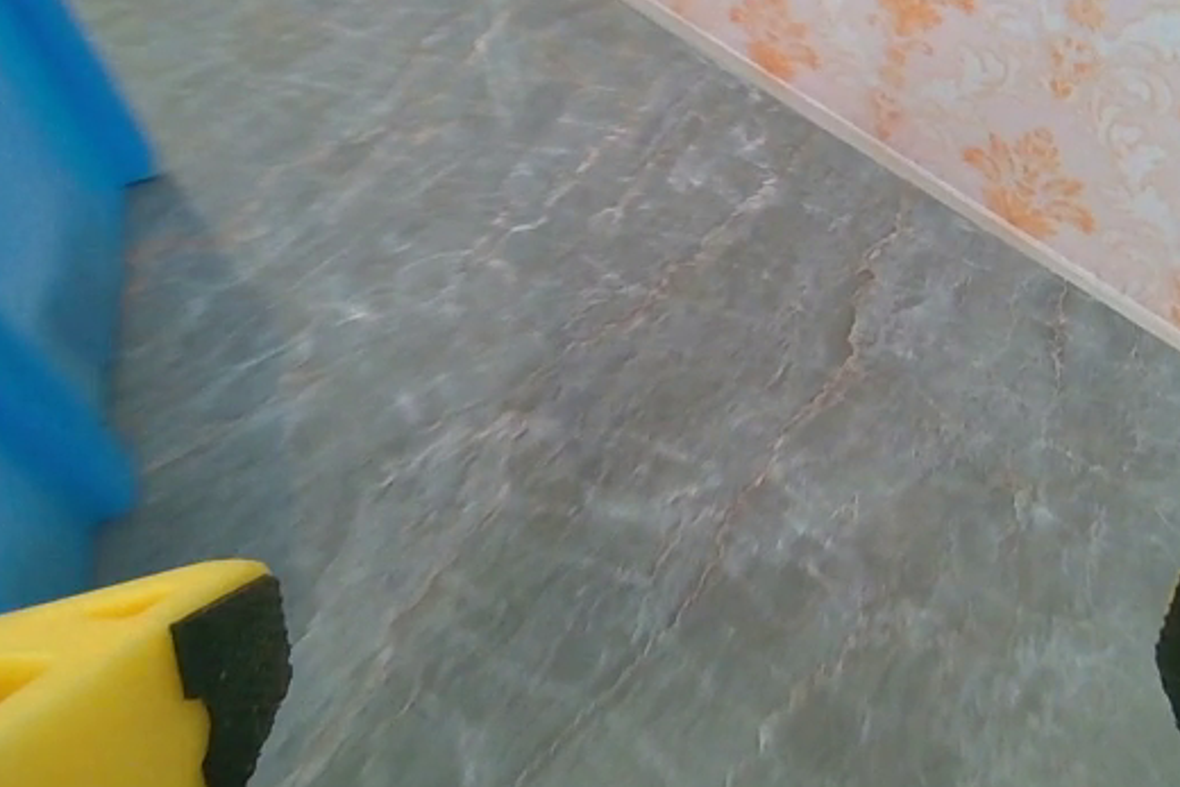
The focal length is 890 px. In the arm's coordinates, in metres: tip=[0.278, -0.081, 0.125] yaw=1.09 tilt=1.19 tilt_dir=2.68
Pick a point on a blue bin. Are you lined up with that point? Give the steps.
Blue bin: pixel (66, 146)
Where the gripper would land if lowered straight down: below the image
Gap right in the image: about -0.205 m
Gap up in the image: about 0.172 m
Image right, in the arm's axes = (cos(yaw), sin(yaw)) = (cos(1.09), sin(1.09)) = (0.462, 0.887)
Image up, in the arm's axes = (-sin(yaw), cos(yaw)) = (-0.887, 0.462)
Move = gap right * image right + gap up * image up = -0.205 * (0.462, 0.887) + 0.172 * (-0.887, 0.462) = (-0.247, -0.102) m
New position = tip + move = (0.278, -0.081) + (-0.247, -0.102) = (0.031, -0.183) m
Length of the move = sqrt((-0.247)^2 + (-0.102)^2) = 0.267 m
Lined up (within 0.02 m)? 0.267 >= 0.02, so no
